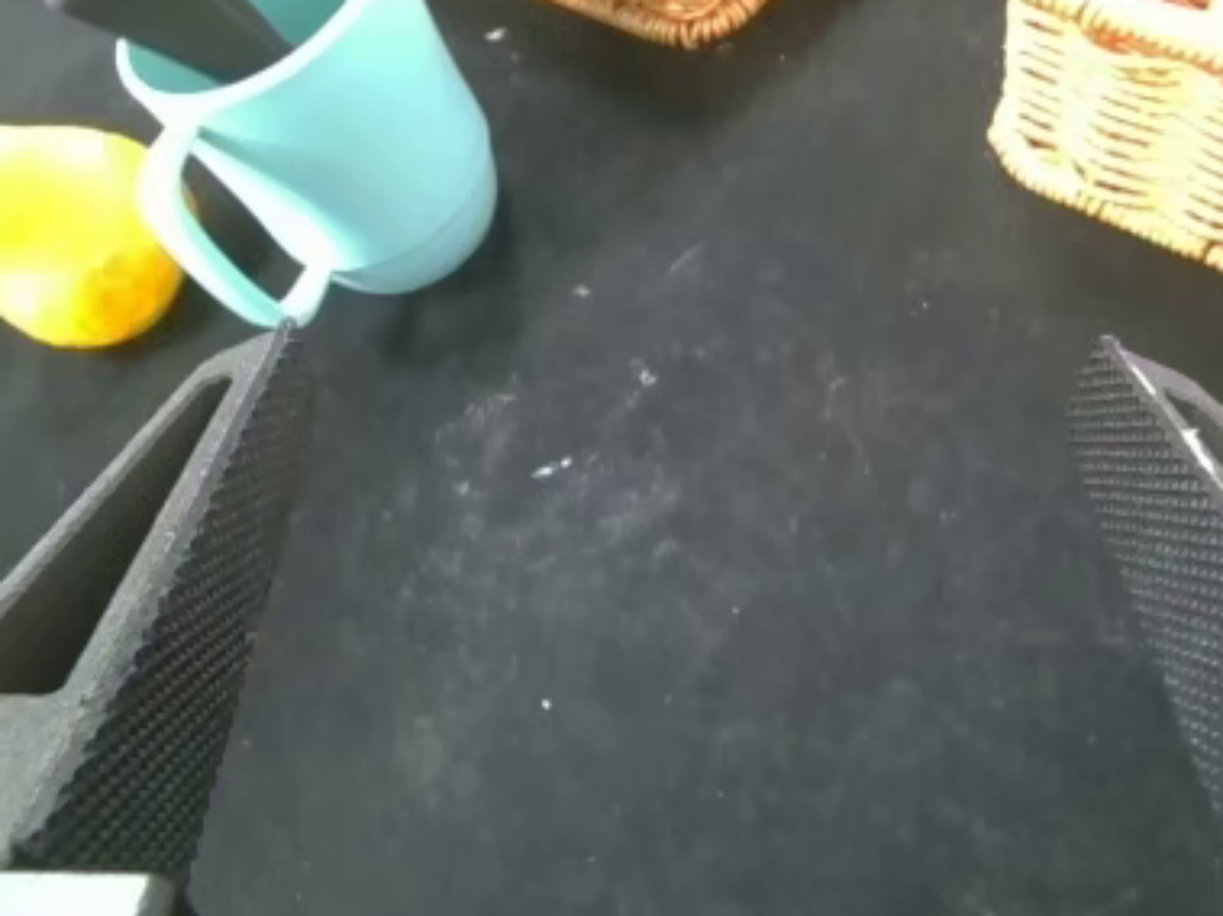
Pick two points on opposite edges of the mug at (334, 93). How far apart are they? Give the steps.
Physical size ≈ 8.9 cm
Opposite edges: (139, 190), (440, 42)
Apparent size = sqrt((440 - 139)^2 + (190 - 42)^2) = 335 px
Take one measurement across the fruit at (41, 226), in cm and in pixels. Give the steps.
Physical size ≈ 7.0 cm
Opposite edges: (12, 127), (78, 347)
Apparent size = sqrt((78 - 12)^2 + (347 - 127)^2) = 230 px
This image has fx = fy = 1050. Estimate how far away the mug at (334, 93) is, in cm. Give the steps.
Depth = focal length * physical size / apparent size = 1050 * 8.9 / 335 = 27.9 cm
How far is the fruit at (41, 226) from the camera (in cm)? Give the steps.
Depth = focal length * physical size / apparent size = 1050 * 7.0 / 230 = 32.0 cm
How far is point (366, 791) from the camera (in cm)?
26.0
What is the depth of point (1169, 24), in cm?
21.2
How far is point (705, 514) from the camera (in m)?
0.269
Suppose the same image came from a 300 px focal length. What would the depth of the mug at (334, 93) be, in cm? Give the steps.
Depth = focal length * physical size / apparent size = 300 * 8.9 / 335 = 8.0 cm
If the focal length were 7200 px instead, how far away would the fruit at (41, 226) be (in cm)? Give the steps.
Depth = focal length * physical size / apparent size = 7200 * 7.0 / 230 = 219.1 cm
